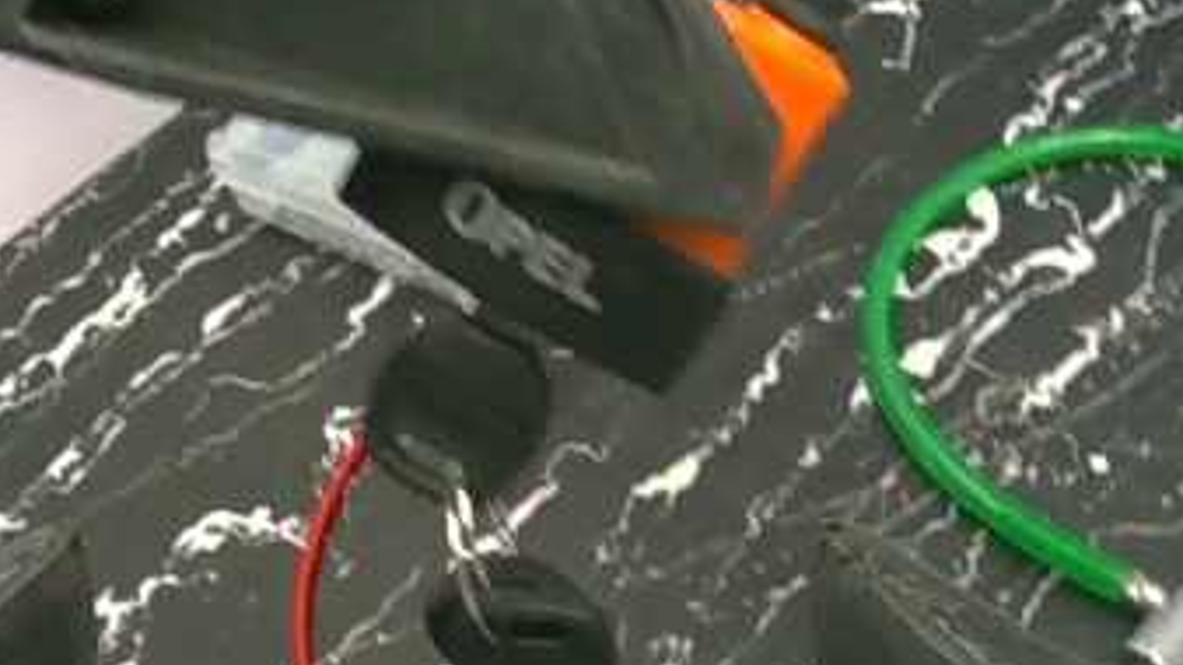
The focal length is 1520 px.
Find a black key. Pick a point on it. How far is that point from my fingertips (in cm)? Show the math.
Where the fingertips would meet: pixel (384, 545), depth ~ 14.9 cm
Black key: pixel (456, 393), depth ~ 18.7 cm
Ahead = object depth - fingertip depth = 18.7 - 14.9 = 3.8 cm
Right of the fingertips ~ 0.7 cm
Down from the fingertips ~ -1.4 cm
Distance = sqrt(ahead**2 + right**2 + down**2) = sqrt(3.8**2 + 0.7**2 + (-1.4)**2) = 4.1 cm
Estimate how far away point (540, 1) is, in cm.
15.5
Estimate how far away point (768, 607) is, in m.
0.544
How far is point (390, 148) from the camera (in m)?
0.158
